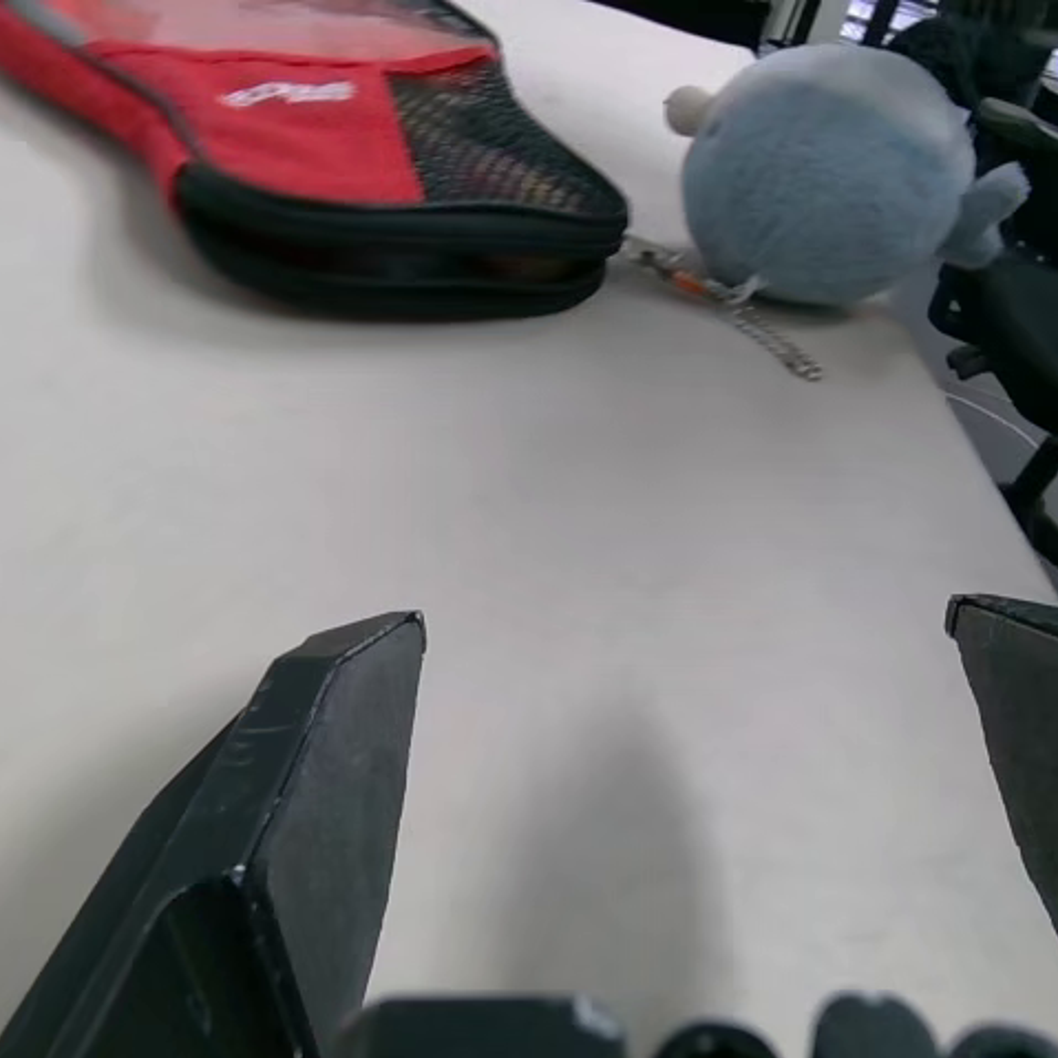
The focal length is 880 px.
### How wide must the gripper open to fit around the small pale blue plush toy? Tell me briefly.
Approximately 0.077 m.

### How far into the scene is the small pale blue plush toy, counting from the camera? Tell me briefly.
I'd say 0.222 m.

